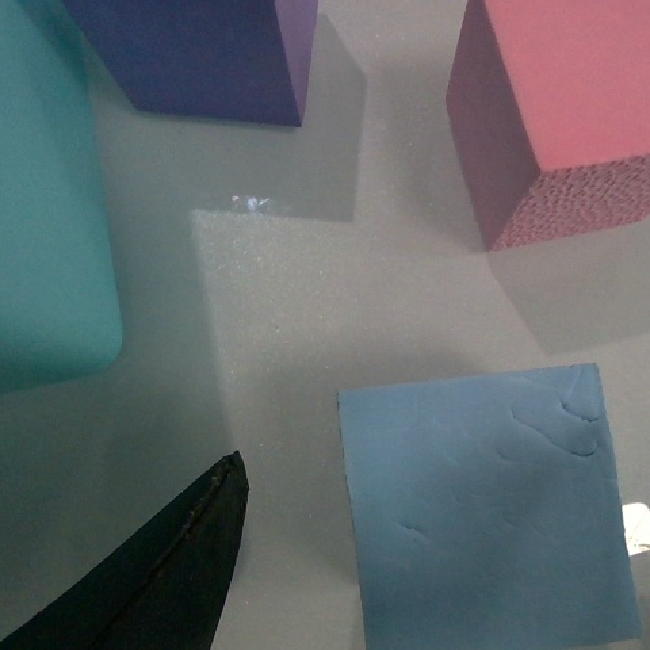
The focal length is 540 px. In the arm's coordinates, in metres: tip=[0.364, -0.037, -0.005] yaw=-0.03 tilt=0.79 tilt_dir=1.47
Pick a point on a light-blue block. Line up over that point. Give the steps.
Light-blue block: pixel (482, 477)
Where the gripper would land: (438, 450)
Gap right in the image ≈ 0.009 m
Gap up in the image ≈ -0.006 m
Image right, in the arm's axes = (cos(yaw), sin(yaw)) = (cos(-0.03), sin(-0.03)) = (1.000, -0.030)
Image up, in the arm's axes = (-sin(yaw), cos(yaw)) = (0.030, 1.000)
Move = gap right * image right + gap up * image up = 0.009 * (1.000, -0.030) + (-0.006) * (0.030, 1.000) = (0.009, -0.006) m
Goal = tip + move = (0.364, -0.037) + (0.009, -0.006) = (0.373, -0.043) m
Length of the move = sqrt(0.009^2 + (-0.006)^2) = 0.011 m
Lined up already (within 0.02 m)? 0.011 < 0.02, so yes
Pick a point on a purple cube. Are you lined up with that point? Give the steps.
Purple cube: pixel (224, 60)
Where the gripper would land: (438, 450)
Gap right in the image ≈ -0.061 m
Gap up in the image ≈ 0.112 m
Image right, in the arm's axes = (cos(yaw), sin(yaw)) = (cos(-0.03), sin(-0.03)) = (1.000, -0.030)
Image up, in the arm's axes = (-sin(yaw), cos(yaw)) = (0.030, 1.000)
Move = gap right * image right + gap up * image up = -0.061 * (1.000, -0.030) + 0.112 * (0.030, 1.000) = (-0.058, 0.114) m
Goal = tip + move = (0.364, -0.037) + (-0.058, 0.114) = (0.306, 0.077) m
Length of the move = sqrt((-0.058)^2 + 0.114^2) = 0.128 m
Lined up (within 0.02 m)? 0.128 >= 0.02, so no
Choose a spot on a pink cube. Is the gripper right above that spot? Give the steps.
Pink cube: pixel (591, 107)
Where the gripper would land: (438, 450)
Gap right in the image ≈ 0.038 m
Gap up in the image ≈ 0.086 m
Image right, in the arm's axes = (cos(yaw), sin(yaw)) = (cos(-0.03), sin(-0.03)) = (1.000, -0.030)
Image up, in the arm's axes = (-sin(yaw), cos(yaw)) = (0.030, 1.000)
Move = gap right * image right + gap up * image up = 0.038 * (1.000, -0.030) + 0.086 * (0.030, 1.000) = (0.041, 0.085) m
Goal = tip + move = (0.364, -0.037) + (0.041, 0.085) = (0.405, 0.048) m
Length of the move = sqrt(0.041^2 + 0.085^2) = 0.094 m
Lined up (within 0.02 m)? 0.094 >= 0.02, so no
